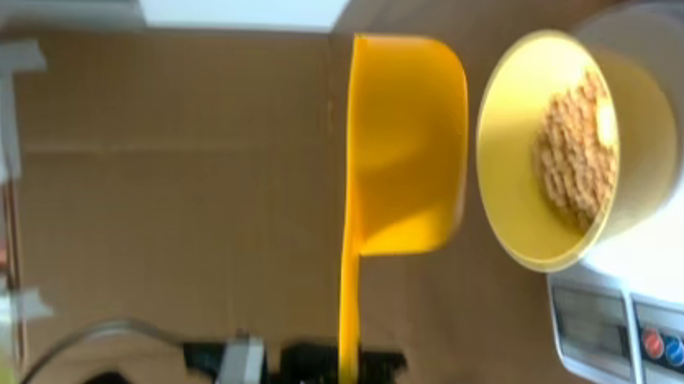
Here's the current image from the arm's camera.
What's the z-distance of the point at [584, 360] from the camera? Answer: 342mm
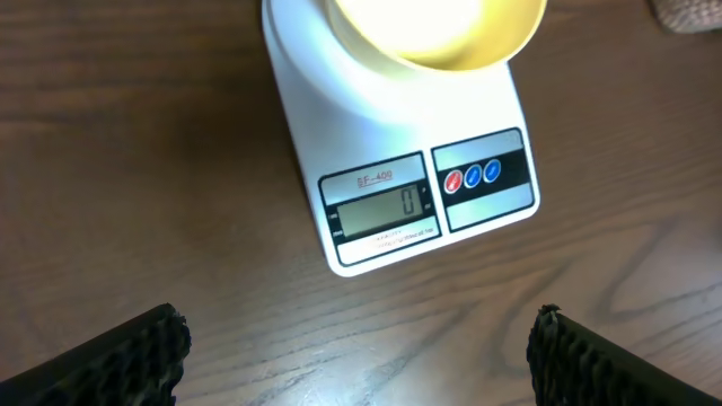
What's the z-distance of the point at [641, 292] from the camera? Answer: 283mm
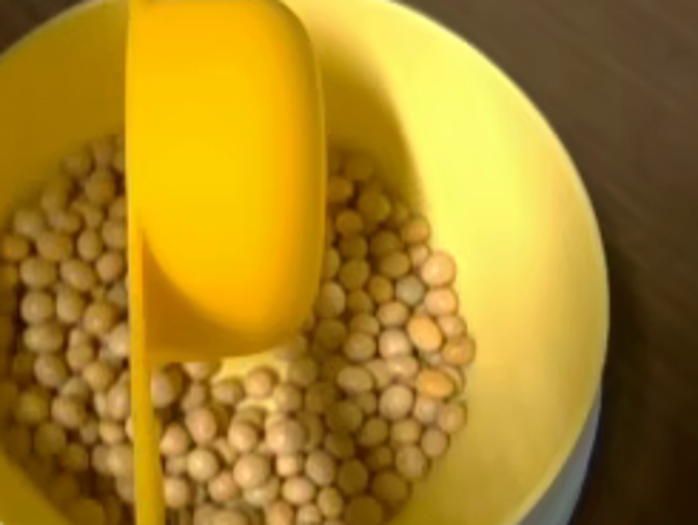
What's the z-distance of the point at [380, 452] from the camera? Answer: 181mm
